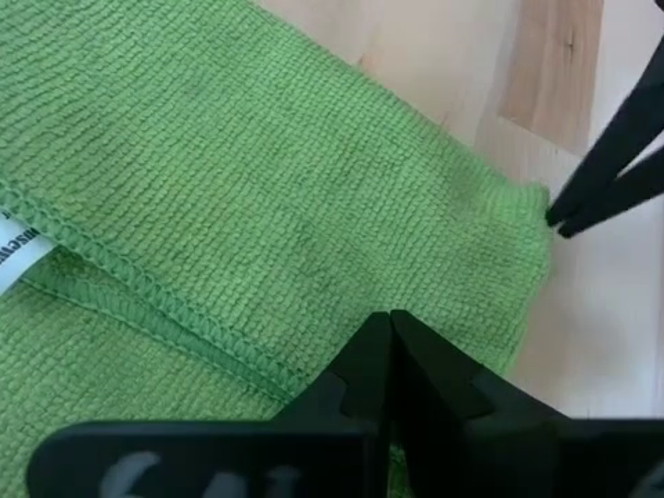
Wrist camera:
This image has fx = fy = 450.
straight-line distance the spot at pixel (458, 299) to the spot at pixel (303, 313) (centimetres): 4.0
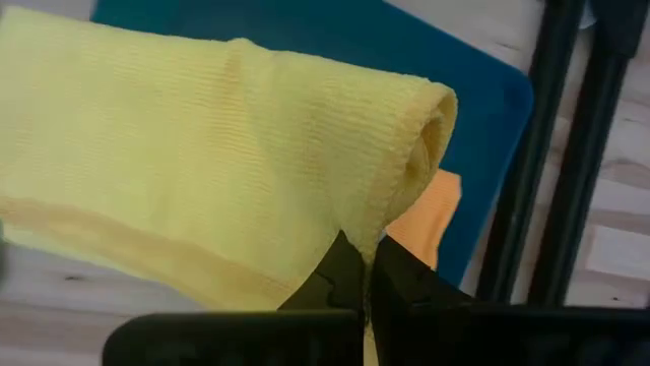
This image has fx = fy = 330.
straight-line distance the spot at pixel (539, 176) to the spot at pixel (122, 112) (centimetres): 30.7
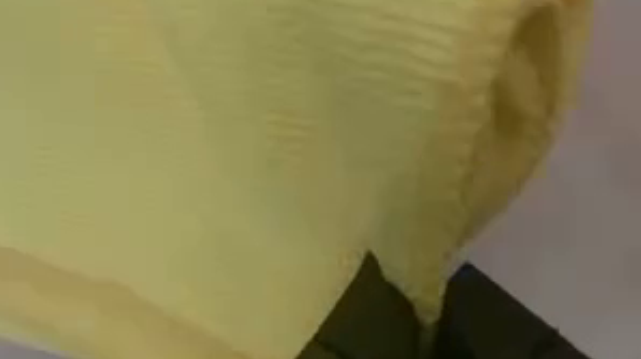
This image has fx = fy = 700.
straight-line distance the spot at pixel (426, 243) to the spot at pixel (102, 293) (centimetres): 9.4
